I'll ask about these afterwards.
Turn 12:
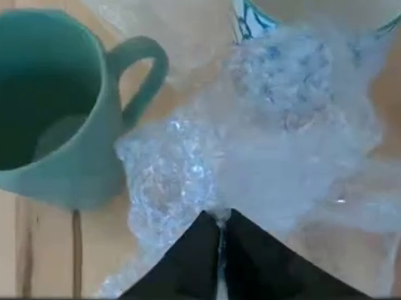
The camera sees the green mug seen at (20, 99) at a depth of 21.8 centimetres.
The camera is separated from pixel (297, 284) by 6.0 centimetres.
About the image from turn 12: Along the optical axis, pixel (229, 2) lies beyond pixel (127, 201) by 6.6 centimetres.
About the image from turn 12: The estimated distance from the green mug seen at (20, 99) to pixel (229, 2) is 18.4 centimetres.
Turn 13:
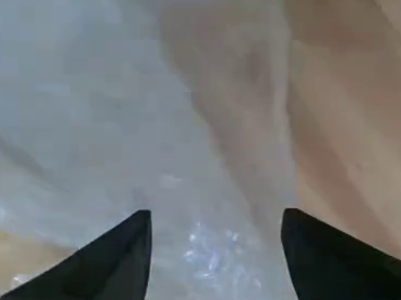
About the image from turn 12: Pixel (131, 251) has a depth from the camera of 22.0 centimetres.
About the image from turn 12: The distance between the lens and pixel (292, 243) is 21.8 centimetres.
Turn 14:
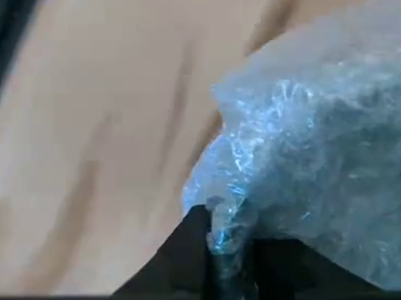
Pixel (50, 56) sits 17.1 centimetres from the camera.
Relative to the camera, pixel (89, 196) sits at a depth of 17.5 centimetres.
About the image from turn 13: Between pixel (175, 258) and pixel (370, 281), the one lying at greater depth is pixel (175, 258).
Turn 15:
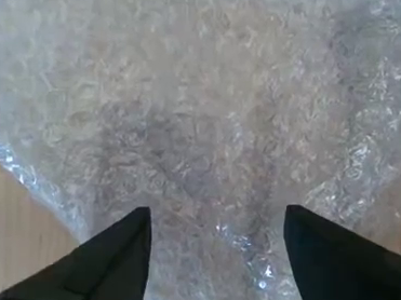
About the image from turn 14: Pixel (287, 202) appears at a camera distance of 7.6 centimetres.
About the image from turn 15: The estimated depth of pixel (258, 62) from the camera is 14.3 centimetres.
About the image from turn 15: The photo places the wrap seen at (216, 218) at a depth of 13.5 centimetres.
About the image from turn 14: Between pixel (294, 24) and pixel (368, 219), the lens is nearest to pixel (368, 219).
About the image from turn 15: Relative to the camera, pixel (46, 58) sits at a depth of 13.3 centimetres.
